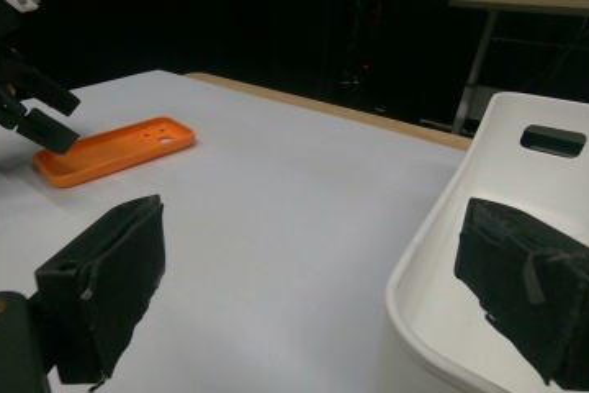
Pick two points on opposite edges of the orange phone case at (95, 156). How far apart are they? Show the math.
Actual span ~ 15.6 cm
Edges: (41, 172), (190, 129)
Span in the image = sqrt((190 - 41)**2 + (172 - 129)**2) = 155 px
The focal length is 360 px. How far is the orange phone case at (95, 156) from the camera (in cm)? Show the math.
Depth = focal length * actual span / span in the image = 360 * 15.6 / 155 = 36.2 cm
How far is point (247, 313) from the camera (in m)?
0.211
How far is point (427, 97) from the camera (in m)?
1.730
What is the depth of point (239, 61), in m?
1.588
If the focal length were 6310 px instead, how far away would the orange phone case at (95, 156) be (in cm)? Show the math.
Depth = focal length * actual span / span in the image = 6310 * 15.6 / 155 = 635.1 cm
